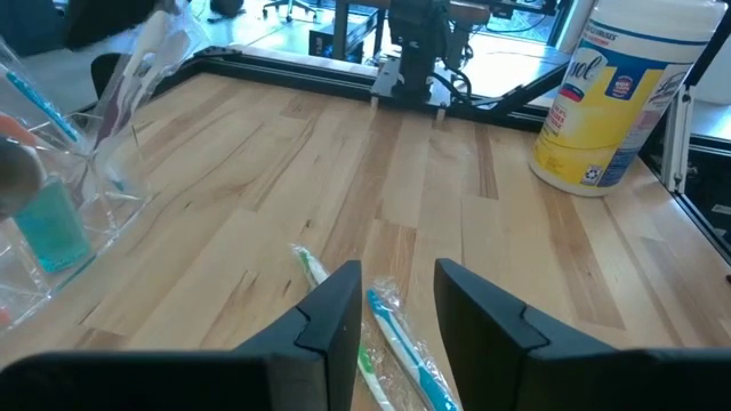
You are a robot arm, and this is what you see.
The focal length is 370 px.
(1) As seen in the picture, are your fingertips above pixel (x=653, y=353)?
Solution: Yes.
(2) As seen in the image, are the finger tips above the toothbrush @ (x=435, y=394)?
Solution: Yes.
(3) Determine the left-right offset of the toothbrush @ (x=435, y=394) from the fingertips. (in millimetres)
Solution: Right 32 mm.
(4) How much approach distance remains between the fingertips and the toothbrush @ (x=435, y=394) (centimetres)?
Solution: 8.1 cm.
